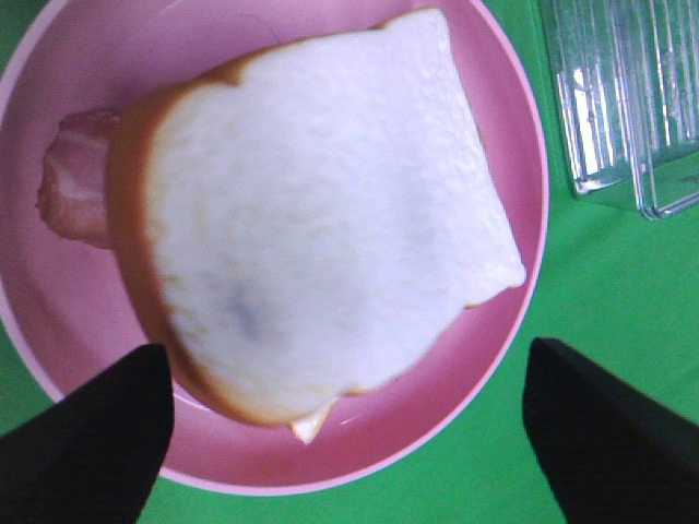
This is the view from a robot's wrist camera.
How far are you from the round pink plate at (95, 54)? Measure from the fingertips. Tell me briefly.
My estimate: 13.2 cm.
